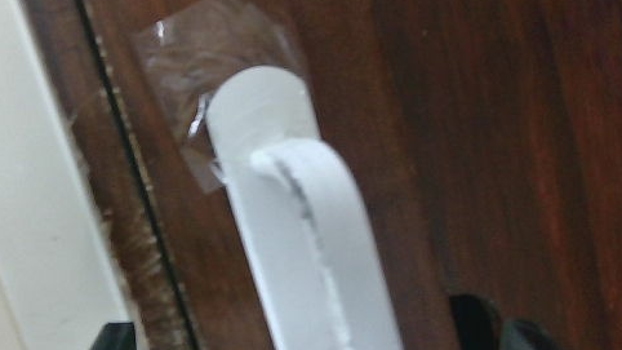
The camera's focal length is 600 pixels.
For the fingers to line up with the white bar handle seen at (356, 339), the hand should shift 0.3in to the right.
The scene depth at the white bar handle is 5.6in.
